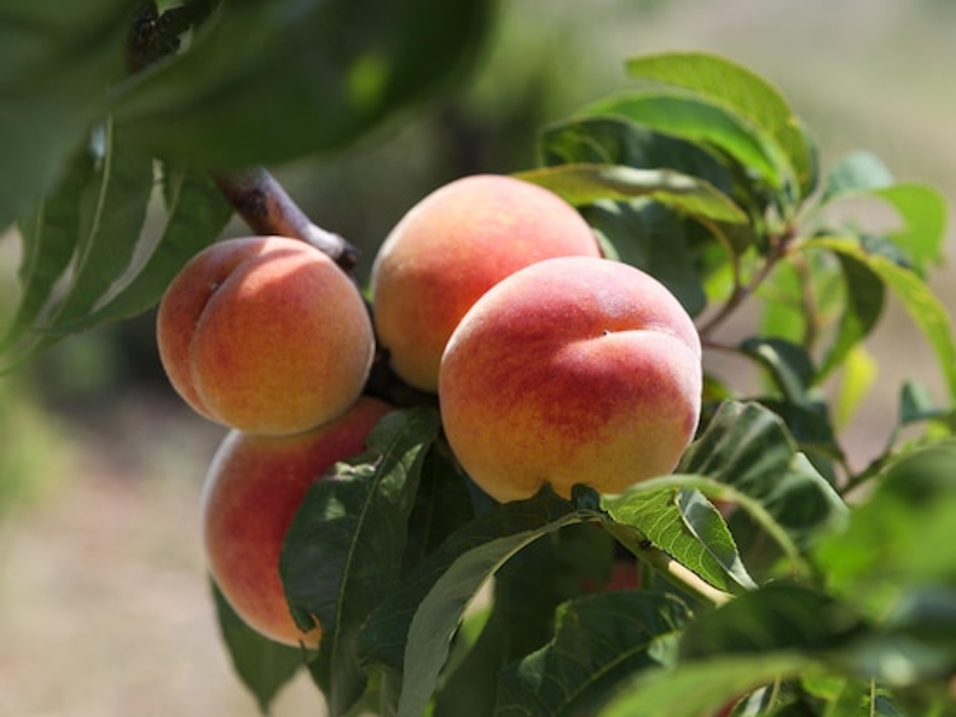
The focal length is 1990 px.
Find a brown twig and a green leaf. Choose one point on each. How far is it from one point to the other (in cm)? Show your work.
Brown twig: at (279, 213), depth: about 56.9 cm
Green leaf: at (634, 186), depth: about 58.9 cm
Gap in the image plane: about 10.3 cm
Depth gap = 58.9 - 56.9 = 2.0 cm
Straight-line distance = sqrt(gap in the image plane^2 + depth gap^2) = sqrt(10.3^2 + 2.0^2) = 10.5 cm
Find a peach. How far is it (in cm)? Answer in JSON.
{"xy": [570, 380], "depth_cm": 50.6}
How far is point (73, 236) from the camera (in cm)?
55.3
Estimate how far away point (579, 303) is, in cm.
51.4
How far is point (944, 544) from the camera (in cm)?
35.5
